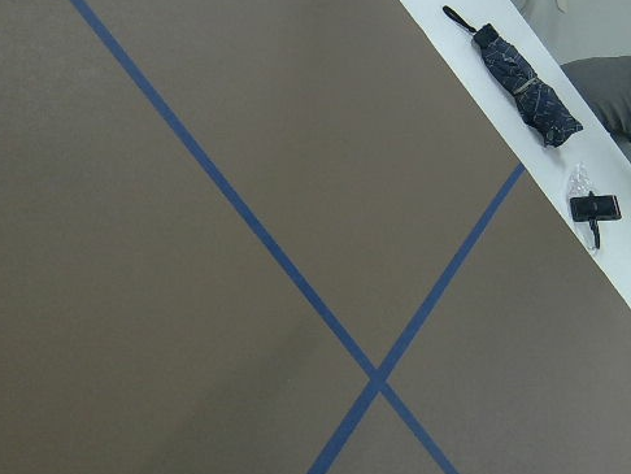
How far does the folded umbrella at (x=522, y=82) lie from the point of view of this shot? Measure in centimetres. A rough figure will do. 101 centimetres
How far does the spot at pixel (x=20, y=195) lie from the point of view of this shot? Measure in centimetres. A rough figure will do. 32 centimetres
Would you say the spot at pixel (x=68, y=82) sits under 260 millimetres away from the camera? no
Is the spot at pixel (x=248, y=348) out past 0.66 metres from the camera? no
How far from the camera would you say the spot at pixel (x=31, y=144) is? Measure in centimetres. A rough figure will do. 34 centimetres
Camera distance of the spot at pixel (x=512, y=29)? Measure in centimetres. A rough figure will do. 119 centimetres
